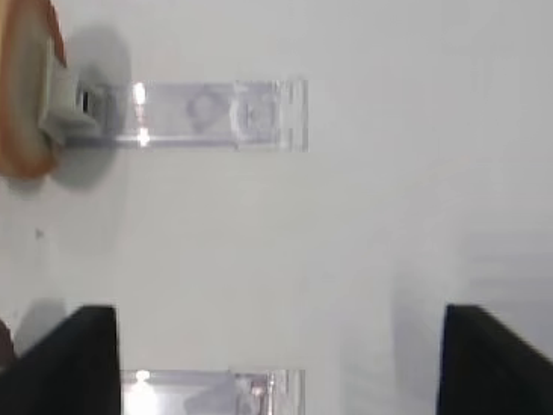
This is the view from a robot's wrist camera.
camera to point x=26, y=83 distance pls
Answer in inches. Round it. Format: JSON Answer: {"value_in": 13}
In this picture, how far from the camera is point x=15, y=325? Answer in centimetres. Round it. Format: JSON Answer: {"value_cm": 38}
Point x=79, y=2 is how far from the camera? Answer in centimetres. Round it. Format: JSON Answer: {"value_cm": 41}
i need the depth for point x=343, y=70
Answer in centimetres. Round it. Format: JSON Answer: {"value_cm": 39}
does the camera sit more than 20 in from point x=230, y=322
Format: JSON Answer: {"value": false}
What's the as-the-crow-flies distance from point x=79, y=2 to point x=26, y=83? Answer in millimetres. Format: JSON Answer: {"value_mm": 97}
